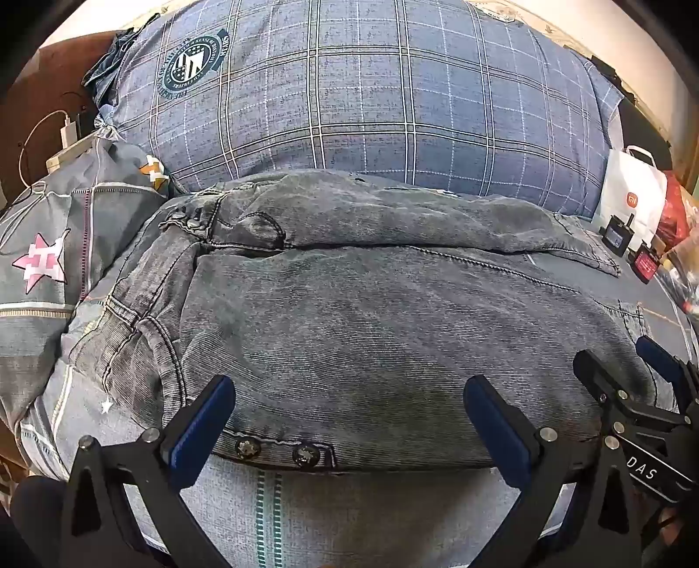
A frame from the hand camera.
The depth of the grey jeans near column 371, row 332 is 15.4 cm.
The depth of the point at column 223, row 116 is 36.8 cm.
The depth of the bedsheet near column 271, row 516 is 10.1 cm.
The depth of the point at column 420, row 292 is 17.8 cm.
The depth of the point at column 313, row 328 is 15.5 cm.
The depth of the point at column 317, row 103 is 36.9 cm.
